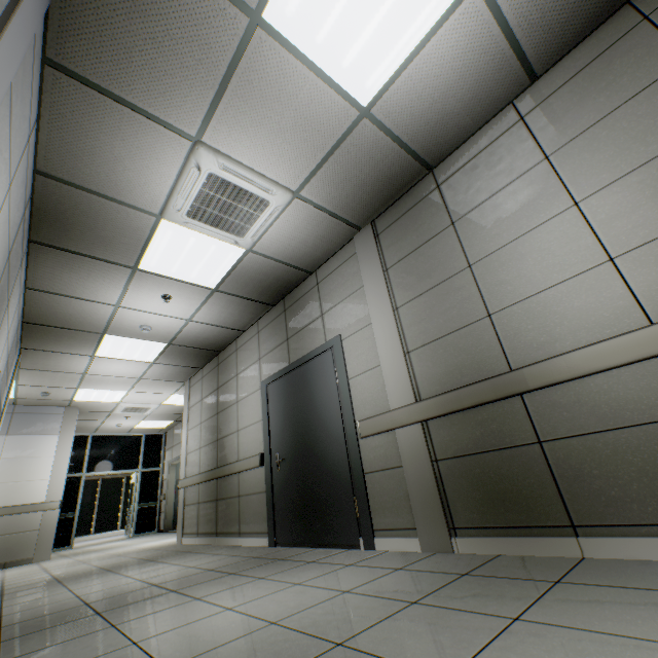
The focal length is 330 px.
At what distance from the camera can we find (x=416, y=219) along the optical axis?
11.1 feet

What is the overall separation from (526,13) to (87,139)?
3.36 m

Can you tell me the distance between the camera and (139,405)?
350 inches

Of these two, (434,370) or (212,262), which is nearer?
(434,370)

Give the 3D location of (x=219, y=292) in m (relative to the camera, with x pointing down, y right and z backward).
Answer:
(-0.53, -1.58, -4.74)

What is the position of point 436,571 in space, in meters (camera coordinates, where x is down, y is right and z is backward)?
(1.54, 0.68, -2.09)

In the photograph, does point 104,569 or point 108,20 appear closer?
point 108,20

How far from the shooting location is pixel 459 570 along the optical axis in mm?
2037

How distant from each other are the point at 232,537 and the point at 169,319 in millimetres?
3466

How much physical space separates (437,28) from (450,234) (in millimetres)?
1482

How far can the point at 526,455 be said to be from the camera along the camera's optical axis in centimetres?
225

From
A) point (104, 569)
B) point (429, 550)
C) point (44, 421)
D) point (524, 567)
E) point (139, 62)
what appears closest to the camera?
point (524, 567)

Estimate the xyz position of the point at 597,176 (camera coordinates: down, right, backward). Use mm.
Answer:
(-1040, 1831, -2240)

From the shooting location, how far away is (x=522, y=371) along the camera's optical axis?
2318 mm

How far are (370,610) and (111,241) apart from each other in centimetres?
401

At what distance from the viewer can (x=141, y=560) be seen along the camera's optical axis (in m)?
4.68

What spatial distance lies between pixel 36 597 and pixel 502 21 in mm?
6282

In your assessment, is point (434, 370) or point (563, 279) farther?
point (434, 370)

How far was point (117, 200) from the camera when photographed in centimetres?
317

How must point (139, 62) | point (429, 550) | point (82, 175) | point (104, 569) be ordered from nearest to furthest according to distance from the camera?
1. point (139, 62)
2. point (429, 550)
3. point (82, 175)
4. point (104, 569)

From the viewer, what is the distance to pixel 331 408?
12.5 feet

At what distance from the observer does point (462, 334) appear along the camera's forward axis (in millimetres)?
2773

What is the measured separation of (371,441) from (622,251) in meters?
2.47
